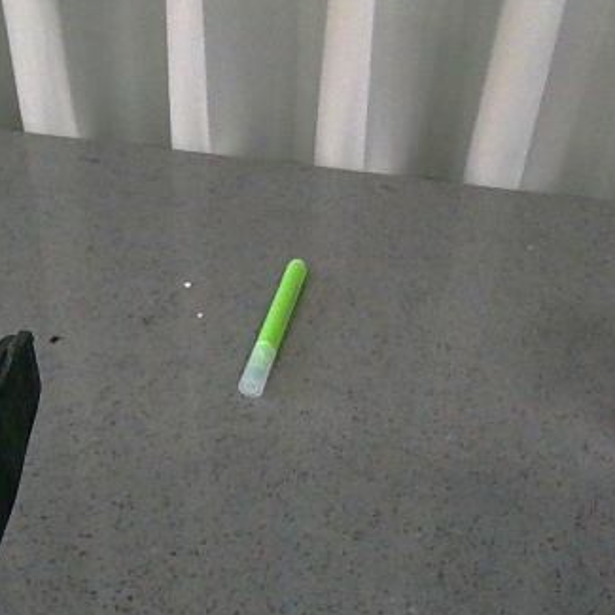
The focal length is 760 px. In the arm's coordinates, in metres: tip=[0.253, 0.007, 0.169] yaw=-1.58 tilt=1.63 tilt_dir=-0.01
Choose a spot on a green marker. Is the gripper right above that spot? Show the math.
Green marker: at (260, 362)
Where the gripper would land: below the picture
Error right in the picture ≈ -0.006 m
Error up in the picture ≈ 0.307 m
Picture right, in the arm's axes = (cos(yaw), sin(yaw)) = (cos(-1.58), sin(-1.58)) = (-0.009, -1.000)
Picture up, in the arm's axes = (-sin(yaw), cos(yaw)) = (1.000, -0.009)
Move = error right × picture right + error up × picture up = -0.006 × (-0.009, -1.000) + 0.307 × (1.000, -0.009) = (0.307, 0.003) m
Target = tip + move = (0.253, 0.007) + (0.307, 0.003) = (0.560, 0.010) m
Distance to move = √(0.307² + 0.003²) = 0.307 m
Lined up (within 0.02 m)? 0.307 ≥ 0.02, so no
